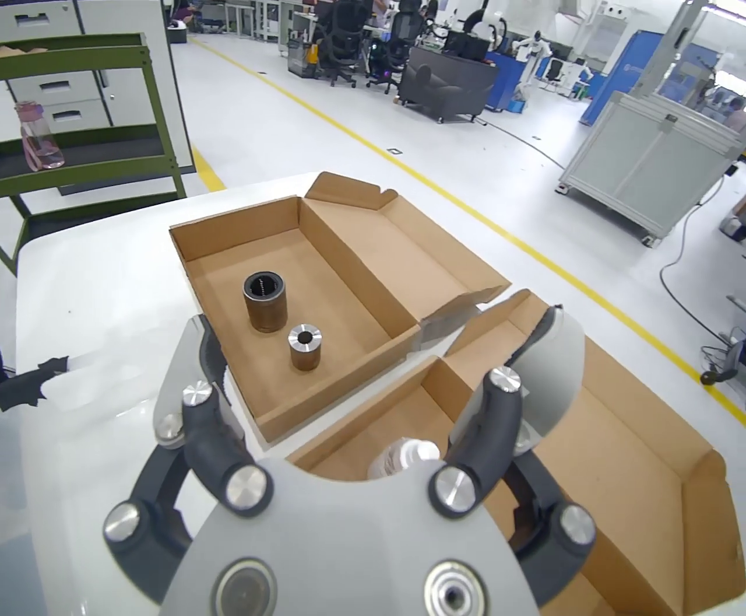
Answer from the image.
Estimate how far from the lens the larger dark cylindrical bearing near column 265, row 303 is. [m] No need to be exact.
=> Roughly 0.33m.
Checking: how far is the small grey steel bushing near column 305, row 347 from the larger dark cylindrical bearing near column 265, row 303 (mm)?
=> approx 73mm
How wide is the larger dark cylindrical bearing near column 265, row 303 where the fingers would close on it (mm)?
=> Just about 47mm.
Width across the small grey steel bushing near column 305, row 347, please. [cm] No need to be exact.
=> Close to 3cm.
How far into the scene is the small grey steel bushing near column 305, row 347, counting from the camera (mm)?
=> Roughly 319mm from the viewpoint.
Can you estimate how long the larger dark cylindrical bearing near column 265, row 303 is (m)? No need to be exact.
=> It's 0.08m long.
